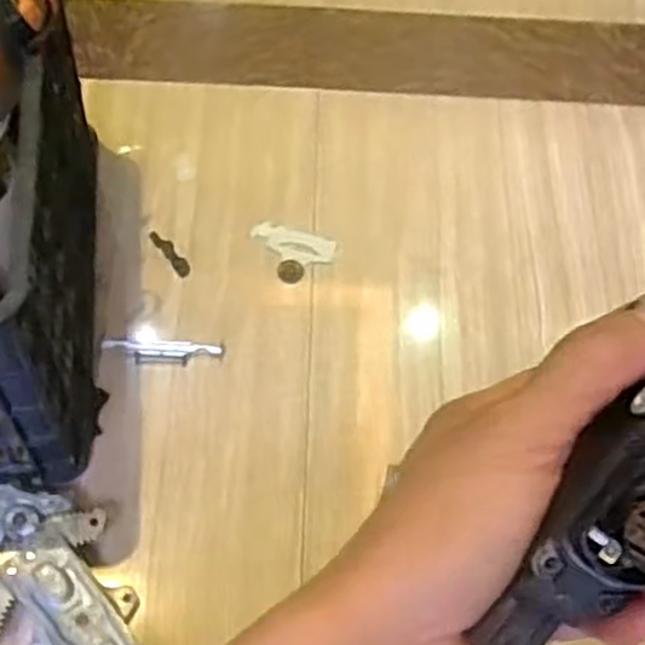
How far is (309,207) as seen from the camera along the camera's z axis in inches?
39.32

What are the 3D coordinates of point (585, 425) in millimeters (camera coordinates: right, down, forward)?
(72, 30, 236)

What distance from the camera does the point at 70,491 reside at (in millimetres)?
780

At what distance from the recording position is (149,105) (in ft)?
3.512

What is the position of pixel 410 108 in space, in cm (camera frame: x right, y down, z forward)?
(10.2, -24.5, 109.4)

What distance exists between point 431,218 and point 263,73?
0.282 m

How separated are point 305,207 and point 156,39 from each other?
32.3cm

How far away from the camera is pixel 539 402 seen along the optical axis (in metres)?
0.234

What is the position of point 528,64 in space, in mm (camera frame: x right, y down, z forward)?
(250, -304, 1147)

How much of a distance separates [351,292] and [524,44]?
42.4 centimetres

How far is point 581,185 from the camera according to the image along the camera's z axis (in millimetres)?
1036

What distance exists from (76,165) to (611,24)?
2.281 feet

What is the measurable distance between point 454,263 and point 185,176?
1.056 ft

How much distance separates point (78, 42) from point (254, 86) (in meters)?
0.248

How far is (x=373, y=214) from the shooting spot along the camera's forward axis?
100.2 cm

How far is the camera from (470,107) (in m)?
1.094

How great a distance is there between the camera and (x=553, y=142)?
107.5 centimetres

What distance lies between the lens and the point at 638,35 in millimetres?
1174
